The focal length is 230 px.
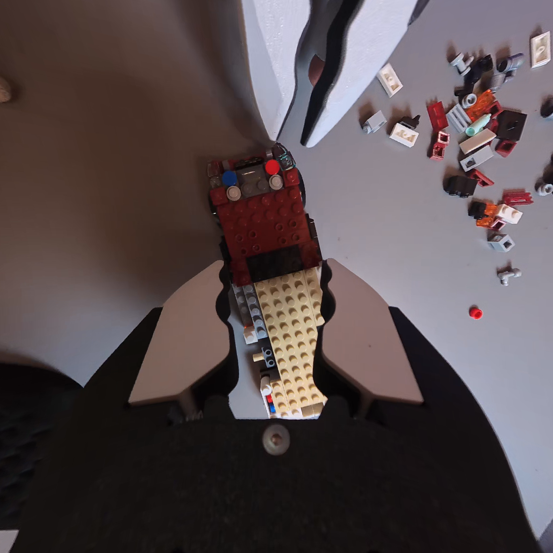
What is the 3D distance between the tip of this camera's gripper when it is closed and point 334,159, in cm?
8.1

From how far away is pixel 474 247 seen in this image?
0.17 metres

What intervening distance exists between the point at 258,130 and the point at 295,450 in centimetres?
16.6

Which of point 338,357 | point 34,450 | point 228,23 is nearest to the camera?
point 338,357

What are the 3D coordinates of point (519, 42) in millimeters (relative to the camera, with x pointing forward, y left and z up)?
(147, -154, 148)

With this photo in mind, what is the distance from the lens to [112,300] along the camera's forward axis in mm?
165

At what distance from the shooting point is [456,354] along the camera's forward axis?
0.18m

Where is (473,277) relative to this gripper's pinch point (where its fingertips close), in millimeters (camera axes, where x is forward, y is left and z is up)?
(30, -148, -9)

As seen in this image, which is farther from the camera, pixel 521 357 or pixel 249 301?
pixel 521 357

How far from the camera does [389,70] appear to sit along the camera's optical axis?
143 mm

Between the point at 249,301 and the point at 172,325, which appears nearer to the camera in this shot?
the point at 172,325

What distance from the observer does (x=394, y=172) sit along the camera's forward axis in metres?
0.16

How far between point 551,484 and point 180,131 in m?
0.43

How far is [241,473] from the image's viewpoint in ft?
0.15

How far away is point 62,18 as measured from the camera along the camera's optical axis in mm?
133

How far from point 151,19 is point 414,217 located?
0.671 feet

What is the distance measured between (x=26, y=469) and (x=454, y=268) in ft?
1.11

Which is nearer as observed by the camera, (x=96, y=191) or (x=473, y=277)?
(x=96, y=191)

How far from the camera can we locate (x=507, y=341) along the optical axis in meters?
0.18

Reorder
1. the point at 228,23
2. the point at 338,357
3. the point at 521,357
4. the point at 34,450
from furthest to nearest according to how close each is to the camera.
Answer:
the point at 521,357, the point at 34,450, the point at 228,23, the point at 338,357

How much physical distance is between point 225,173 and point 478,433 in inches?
5.46

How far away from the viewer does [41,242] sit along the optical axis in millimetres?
155

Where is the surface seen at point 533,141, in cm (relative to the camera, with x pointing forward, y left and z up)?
(15.8, -17.5, 9.2)

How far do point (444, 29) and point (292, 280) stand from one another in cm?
18.1

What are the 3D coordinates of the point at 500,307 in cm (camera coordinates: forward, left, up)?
(17.9, -17.3, -2.4)

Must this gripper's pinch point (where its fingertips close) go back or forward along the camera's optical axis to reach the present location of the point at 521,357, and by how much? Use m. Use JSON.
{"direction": "forward", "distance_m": 0.044}

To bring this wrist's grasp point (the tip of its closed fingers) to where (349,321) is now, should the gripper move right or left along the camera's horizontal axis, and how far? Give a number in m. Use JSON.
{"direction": "right", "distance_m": 0.027}
